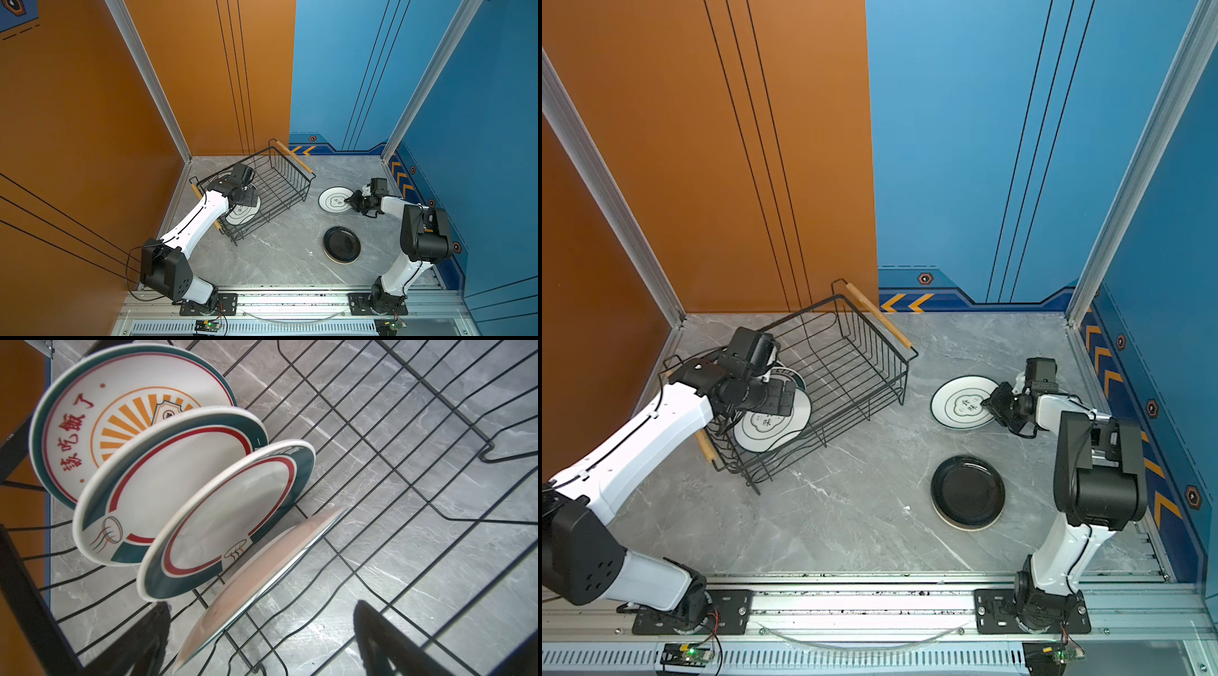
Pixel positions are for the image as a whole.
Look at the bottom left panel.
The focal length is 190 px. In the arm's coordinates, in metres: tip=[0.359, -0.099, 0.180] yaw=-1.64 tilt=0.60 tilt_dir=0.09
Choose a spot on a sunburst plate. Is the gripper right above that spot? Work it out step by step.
Sunburst plate: pixel (117, 413)
Where the gripper would land: (272, 559)
Error right in the picture ≈ -0.120 m
Error up in the picture ≈ 0.127 m
Picture right, in the arm's axes = (cos(yaw), sin(yaw)) = (cos(-1.64), sin(-1.64)) = (-0.069, -0.998)
Picture up, in the arm's axes = (-sin(yaw), cos(yaw)) = (0.998, -0.069)
Move = error right × picture right + error up × picture up = -0.120 × (-0.069, -0.998) + 0.127 × (0.998, -0.069) = (0.135, 0.111) m
Target = tip + move = (0.359, -0.099) + (0.135, 0.111) = (0.494, 0.012) m
Length of the move = √(0.135² + 0.111²) = 0.175 m
Lined up (within 0.02 m)? 0.175 ≥ 0.02, so no
